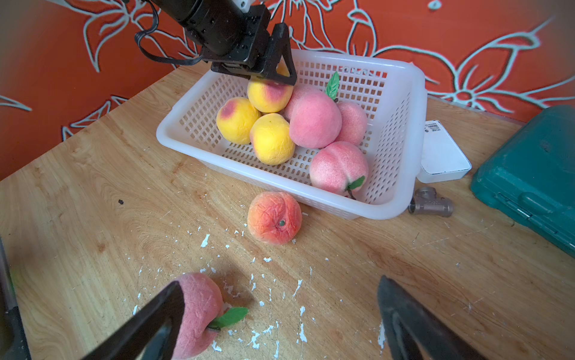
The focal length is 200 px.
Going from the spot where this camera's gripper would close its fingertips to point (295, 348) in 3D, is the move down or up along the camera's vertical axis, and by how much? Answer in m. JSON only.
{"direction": "down", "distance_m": 0.131}

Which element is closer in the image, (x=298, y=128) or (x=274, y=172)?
(x=298, y=128)

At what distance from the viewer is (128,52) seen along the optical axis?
559 millimetres

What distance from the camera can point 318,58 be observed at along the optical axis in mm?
363

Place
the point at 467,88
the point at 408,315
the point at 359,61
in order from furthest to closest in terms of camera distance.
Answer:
the point at 467,88 > the point at 359,61 > the point at 408,315

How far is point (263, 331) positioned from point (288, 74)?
0.33 m

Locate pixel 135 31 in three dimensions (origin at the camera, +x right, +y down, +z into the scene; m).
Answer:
(-0.401, -0.369, 0.551)

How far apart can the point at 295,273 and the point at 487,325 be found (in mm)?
214

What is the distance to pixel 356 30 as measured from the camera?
1.521 ft

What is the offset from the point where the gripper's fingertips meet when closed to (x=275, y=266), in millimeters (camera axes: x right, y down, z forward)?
(-9, 66, 182)

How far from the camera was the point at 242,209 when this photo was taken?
0.33 meters

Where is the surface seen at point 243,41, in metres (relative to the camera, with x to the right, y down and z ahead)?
(-0.048, -0.159, 0.257)

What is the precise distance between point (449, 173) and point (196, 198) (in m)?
0.41

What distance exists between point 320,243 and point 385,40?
431mm

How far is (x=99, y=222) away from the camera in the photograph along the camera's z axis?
0.35 m

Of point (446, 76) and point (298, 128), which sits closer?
point (298, 128)

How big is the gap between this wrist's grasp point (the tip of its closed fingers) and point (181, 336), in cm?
15.8

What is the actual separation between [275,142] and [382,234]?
0.20 metres

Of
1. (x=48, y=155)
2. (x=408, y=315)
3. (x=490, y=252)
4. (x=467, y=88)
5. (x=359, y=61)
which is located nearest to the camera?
(x=408, y=315)

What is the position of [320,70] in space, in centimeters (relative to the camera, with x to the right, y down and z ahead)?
(7.2, -18.1, 37.3)

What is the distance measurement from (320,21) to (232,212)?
483 millimetres

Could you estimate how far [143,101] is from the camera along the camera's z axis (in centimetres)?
54.3

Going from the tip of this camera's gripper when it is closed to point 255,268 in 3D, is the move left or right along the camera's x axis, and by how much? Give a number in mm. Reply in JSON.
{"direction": "left", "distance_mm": 37}

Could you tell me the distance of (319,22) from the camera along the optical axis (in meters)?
0.51

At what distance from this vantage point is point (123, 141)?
46.3cm

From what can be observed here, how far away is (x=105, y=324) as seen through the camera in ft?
0.86

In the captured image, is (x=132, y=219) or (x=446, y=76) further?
(x=446, y=76)
